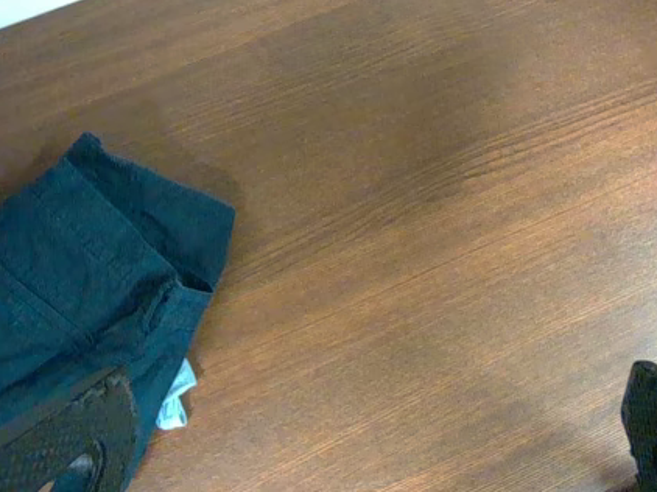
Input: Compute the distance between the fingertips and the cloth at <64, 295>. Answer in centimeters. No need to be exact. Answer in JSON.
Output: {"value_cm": 44}
